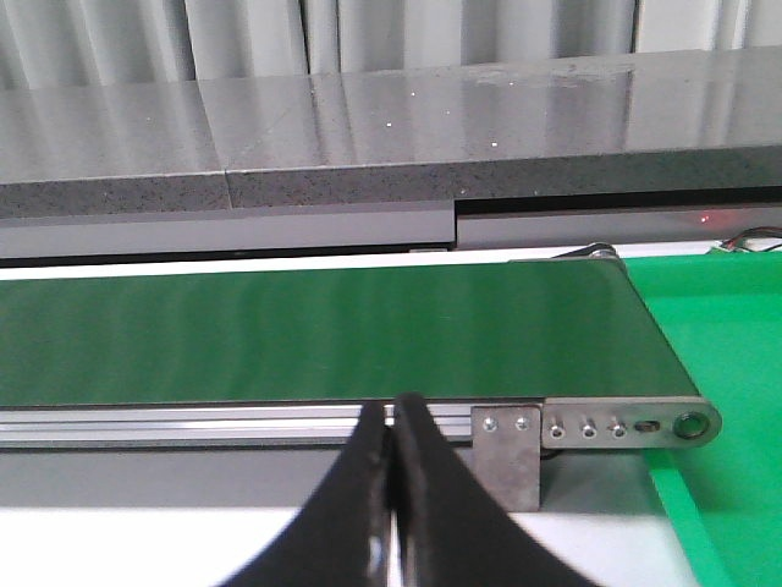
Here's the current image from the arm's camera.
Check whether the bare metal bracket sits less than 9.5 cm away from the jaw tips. No
